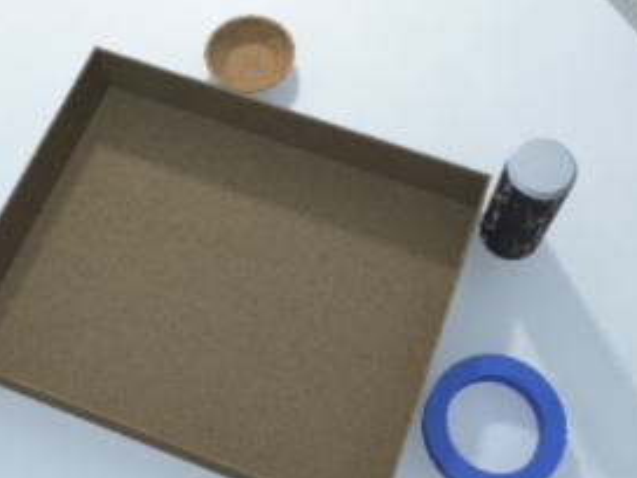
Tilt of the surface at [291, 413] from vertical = 90°
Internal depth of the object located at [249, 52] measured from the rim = 2 cm
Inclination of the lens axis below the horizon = 68°
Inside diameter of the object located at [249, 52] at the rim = 8 cm
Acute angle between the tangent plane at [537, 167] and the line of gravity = 90°
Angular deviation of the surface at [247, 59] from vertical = 89°
